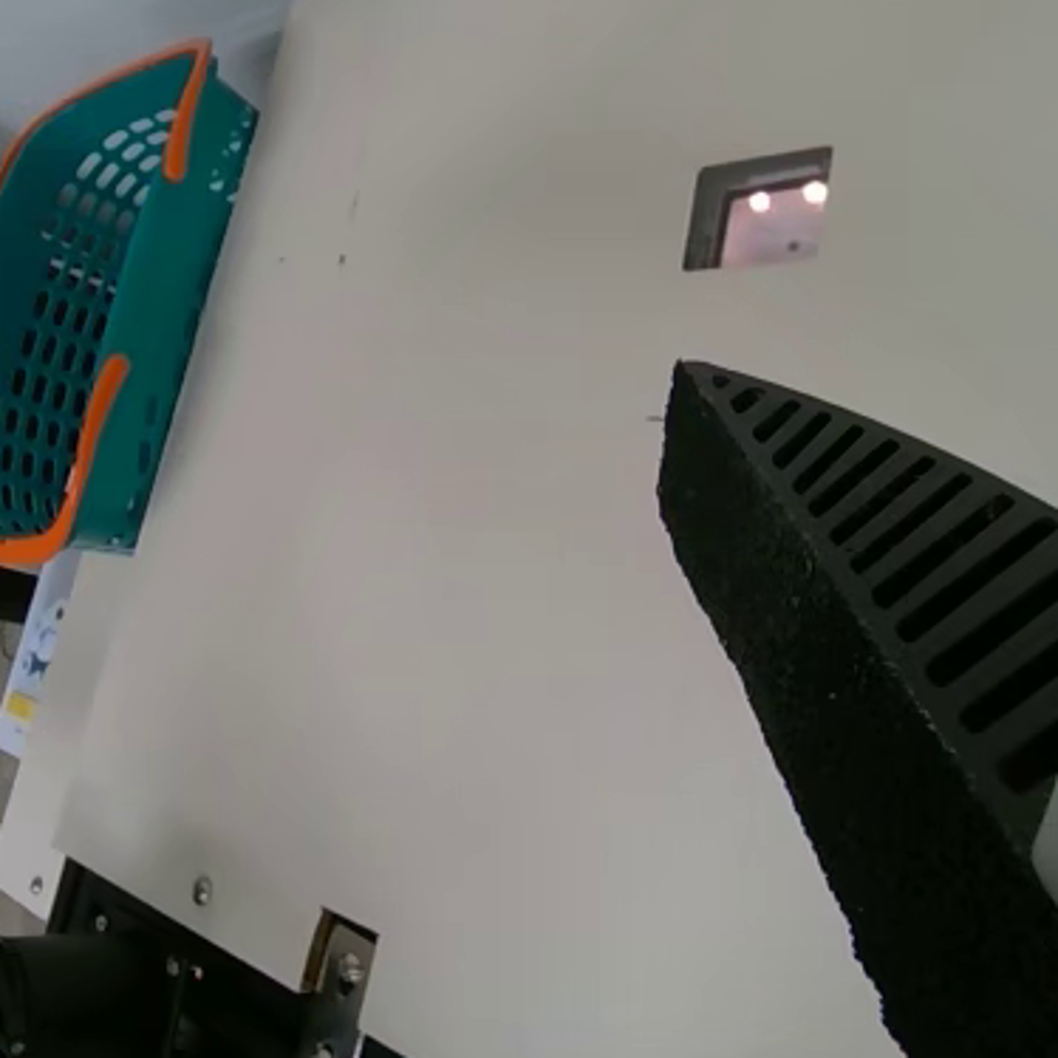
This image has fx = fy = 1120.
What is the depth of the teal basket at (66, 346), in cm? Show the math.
Real size ≈ 39.6 cm
Opposite edges: (3, 564), (147, 61)
Size in pixels = √((147 − 3)² + (564 − 61)²) = 523 px
Depth = focal length × real size ÷ size in pixels = 1120 × 39.6 ÷ 523 = 84.8 cm
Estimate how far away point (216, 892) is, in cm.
57.5
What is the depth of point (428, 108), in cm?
65.4
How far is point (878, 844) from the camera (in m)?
0.08
